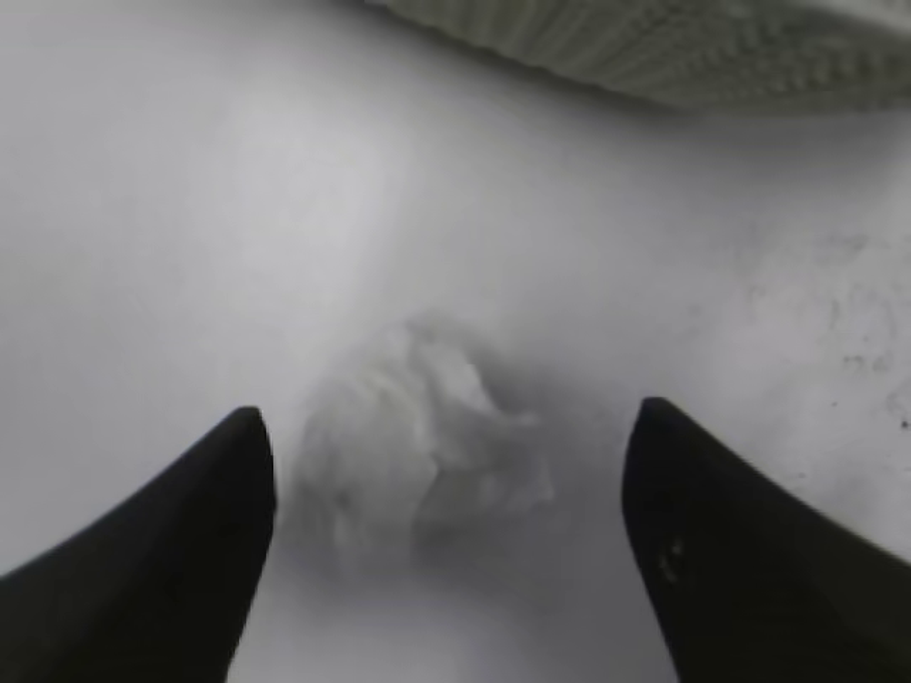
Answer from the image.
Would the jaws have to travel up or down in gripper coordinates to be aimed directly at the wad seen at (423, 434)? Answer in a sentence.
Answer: It's down in the gripper's frame.
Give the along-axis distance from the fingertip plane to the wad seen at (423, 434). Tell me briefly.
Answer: 43 millimeters more.
